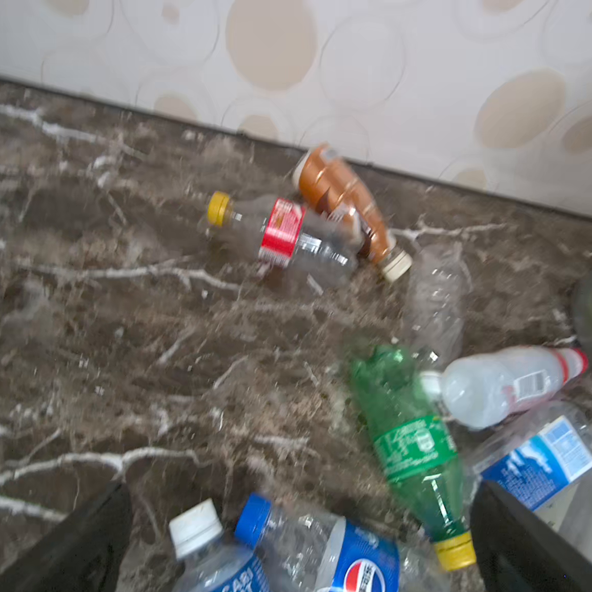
> From where the fingers are now, what move reaches the Pepsi bottle at [334, 569]? Give all three directions. (in inches)
Move 1.0 inches right, 6.2 inches down and 2.7 inches forward.
> Fingertips to the green Sprite bottle at [413, 441], what's the distance in inches?
About 7.7 inches from the green Sprite bottle at [413, 441].
